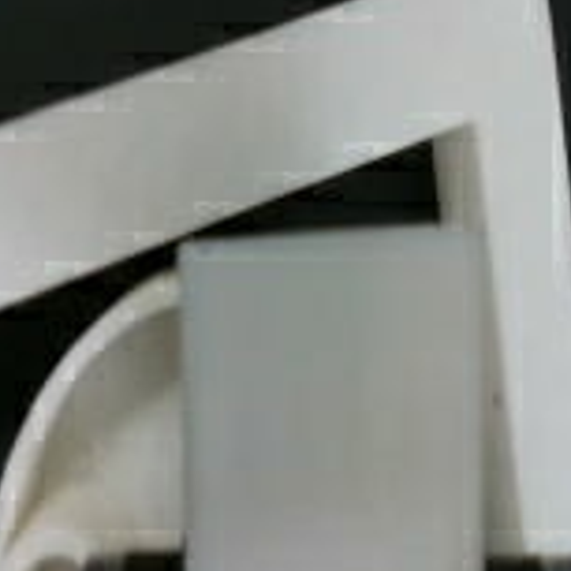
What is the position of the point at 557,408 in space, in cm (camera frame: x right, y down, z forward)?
(6.3, 1.6, 13.6)

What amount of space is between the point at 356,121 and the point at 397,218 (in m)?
0.037

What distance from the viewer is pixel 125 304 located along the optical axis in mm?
126

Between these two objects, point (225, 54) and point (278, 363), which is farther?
point (225, 54)

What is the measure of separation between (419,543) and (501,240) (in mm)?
67

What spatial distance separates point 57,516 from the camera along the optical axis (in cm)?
13.0

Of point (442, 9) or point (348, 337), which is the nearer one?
point (348, 337)

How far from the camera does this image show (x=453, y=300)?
7.9cm

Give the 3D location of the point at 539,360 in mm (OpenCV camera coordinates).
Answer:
(58, 10, 135)

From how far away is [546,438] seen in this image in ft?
0.446

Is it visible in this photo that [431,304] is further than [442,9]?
No

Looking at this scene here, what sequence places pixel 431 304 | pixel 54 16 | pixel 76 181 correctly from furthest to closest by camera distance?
pixel 54 16, pixel 76 181, pixel 431 304

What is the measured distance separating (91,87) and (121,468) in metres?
0.055

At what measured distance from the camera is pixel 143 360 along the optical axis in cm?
14.3

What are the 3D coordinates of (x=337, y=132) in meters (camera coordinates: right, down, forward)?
(0.011, -0.019, 0.129)

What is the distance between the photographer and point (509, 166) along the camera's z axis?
0.133 m

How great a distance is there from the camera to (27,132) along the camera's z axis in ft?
0.398

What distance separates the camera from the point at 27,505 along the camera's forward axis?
0.130 metres

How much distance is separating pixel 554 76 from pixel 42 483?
0.127 meters

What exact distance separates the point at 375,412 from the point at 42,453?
83 millimetres

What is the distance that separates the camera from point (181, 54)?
0.506 feet

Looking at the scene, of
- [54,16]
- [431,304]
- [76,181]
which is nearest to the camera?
[431,304]

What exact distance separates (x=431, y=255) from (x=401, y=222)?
8.4 centimetres
